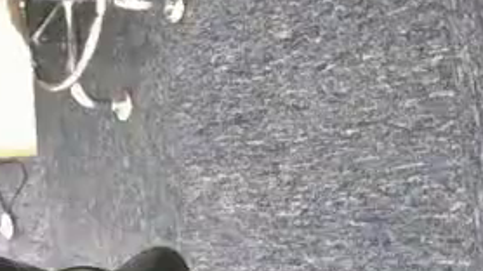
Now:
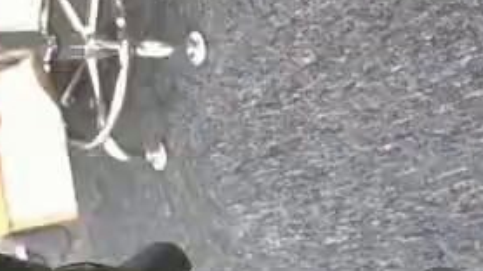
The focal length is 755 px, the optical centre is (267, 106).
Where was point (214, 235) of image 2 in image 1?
[170, 192]
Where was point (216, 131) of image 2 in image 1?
[183, 90]
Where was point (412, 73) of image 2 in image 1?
[383, 64]
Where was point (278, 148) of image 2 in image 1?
[243, 117]
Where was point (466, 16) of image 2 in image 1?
[442, 17]
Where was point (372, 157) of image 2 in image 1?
[334, 139]
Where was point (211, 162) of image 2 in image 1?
[175, 120]
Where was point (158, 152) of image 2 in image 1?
[124, 102]
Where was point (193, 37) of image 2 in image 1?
out of view
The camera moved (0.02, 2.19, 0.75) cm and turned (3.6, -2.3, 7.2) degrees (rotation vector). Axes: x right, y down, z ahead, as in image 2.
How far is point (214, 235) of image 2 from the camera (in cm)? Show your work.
Match in image 1: (170, 192)
Lens distortion: small
Without the rotation = (170, 192) rotated by (-3.6, 2.3, -7.2) degrees = (214, 250)
Shift in y = 250 - 235 = 15 px
Pixels from centre = 250 - 106 = 144 px
Depth = (focal length * move down - pixels from centre * move ahead) / shift = (755 * 2.19 - 144 * 0.75) / 15 = (1653.45 - 108) / 15 = 1545.45 / 15 = 103.0 cm
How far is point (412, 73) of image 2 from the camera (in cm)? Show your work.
Match in image 1: (383, 64)
Lens distortion: small
Without the rotation = (383, 64) rotated by (-3.6, 2.3, -7.2) degrees = (411, 95)
Shift in y = 95 - 73 = 22 px
Pixels from centre = 95 - 106 = -11 px
Depth = (focal length * move down - pixels from centre * move ahead) / shift = (755 * 2.19 - (-11) * 0.75) / 22 = (1653.45 - (-8.25)) / 22 = 1661.7 / 22 = 75.5 cm
